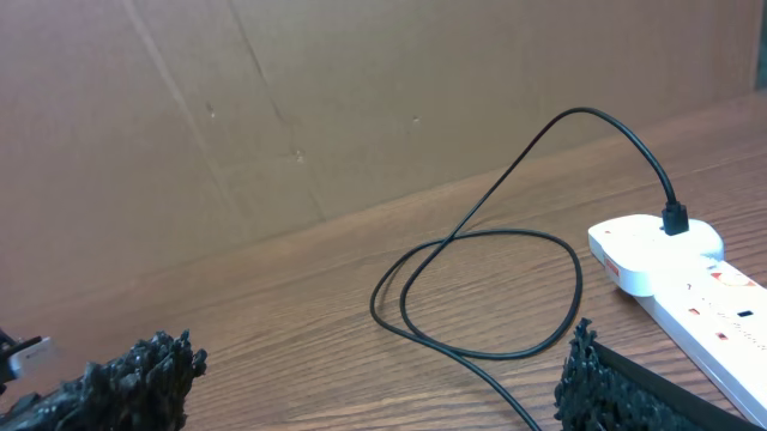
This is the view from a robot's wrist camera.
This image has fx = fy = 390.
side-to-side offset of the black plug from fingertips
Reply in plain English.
To line the gripper up with the black plug, it needs to move 0.204 meters to the right.
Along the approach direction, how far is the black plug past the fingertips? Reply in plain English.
For the fingertips to be even with the black plug, the arm must advance 0.174 meters.
